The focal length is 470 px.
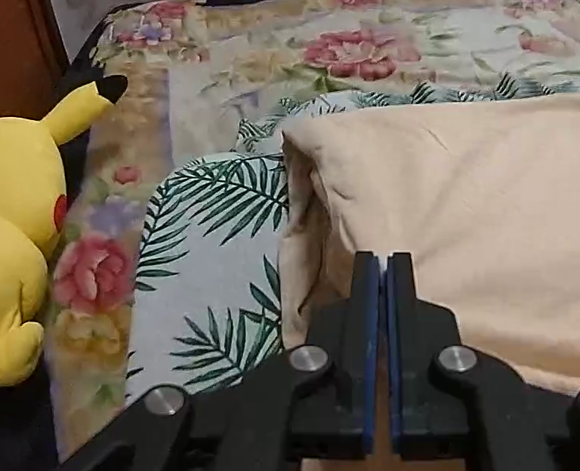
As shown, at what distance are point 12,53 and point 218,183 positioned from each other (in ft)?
2.644

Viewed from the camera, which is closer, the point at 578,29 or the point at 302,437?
the point at 302,437

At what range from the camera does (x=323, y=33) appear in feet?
3.491

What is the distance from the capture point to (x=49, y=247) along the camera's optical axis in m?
0.534

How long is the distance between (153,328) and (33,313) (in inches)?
11.94

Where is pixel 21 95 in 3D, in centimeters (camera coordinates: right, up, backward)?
(-60.1, 26.4, -86.1)

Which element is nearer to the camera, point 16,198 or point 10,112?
point 16,198

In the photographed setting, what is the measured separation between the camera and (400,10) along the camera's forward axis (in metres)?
1.107

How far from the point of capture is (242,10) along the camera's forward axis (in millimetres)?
1163

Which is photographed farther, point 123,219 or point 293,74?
point 293,74

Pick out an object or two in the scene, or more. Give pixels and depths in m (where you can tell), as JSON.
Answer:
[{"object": "floral blanket", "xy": [374, 38], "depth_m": 1.015}, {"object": "peach-coloured garment", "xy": [578, 189]}]

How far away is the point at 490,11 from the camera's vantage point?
1.076 m

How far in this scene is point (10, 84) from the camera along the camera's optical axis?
81.0 centimetres

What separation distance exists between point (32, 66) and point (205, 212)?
2.878 ft

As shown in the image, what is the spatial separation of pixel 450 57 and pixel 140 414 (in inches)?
40.81

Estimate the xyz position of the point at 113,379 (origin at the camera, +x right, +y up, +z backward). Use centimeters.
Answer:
(-20.2, -16.6, -48.3)

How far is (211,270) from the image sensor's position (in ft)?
0.939

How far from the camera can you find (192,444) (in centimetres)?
7.3
